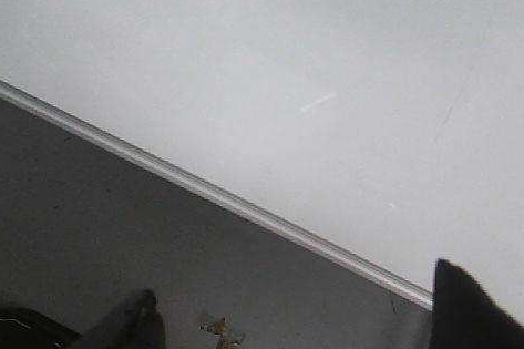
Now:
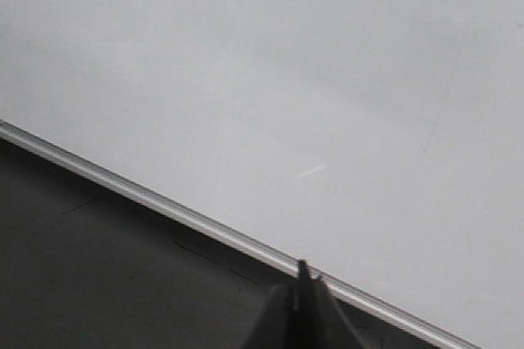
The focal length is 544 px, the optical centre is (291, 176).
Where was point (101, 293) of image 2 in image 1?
[107, 220]
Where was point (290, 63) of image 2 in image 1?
[293, 20]
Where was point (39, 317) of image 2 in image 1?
[46, 243]
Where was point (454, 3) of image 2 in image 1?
out of view
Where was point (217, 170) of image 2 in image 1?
[213, 132]
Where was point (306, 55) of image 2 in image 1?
[311, 12]
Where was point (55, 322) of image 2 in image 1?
[63, 249]
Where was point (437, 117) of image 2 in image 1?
[460, 88]
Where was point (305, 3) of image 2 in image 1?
out of view
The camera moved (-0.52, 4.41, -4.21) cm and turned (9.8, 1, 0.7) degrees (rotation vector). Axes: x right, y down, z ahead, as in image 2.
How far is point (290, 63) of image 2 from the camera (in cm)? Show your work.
Same point in image 1: (293, 20)
Lens distortion: small
Without the rotation = (293, 20) rotated by (-9.8, -1, -0.7) degrees = (282, 117)
Shift in y = 117 - 63 = 54 px
Pixels from centre = 117 - 176 = -59 px
Depth = (focal length * move down - pixels from centre * move ahead) / shift = (544 * 4.41 - (-59) * (-4.21)) / 54 = (2399.04 - 248.39) / 54 = 2150.65 / 54 = 39.8 cm
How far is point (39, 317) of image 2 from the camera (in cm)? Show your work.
Same point in image 1: (46, 243)
Lens distortion: small
Without the rotation = (46, 243) rotated by (-9.8, -1, -0.7) degrees = (26, 345)
Shift in y = 345 - 317 = 28 px
Pixels from centre = 345 - 176 = 169 px
Depth = (focal length * move down - pixels from centre * move ahead) / shift = (544 * 4.41 - 169 * (-4.21)) / 28 = (2399.04 - (-711.49)) / 28 = 3110.53 / 28 = 111.1 cm
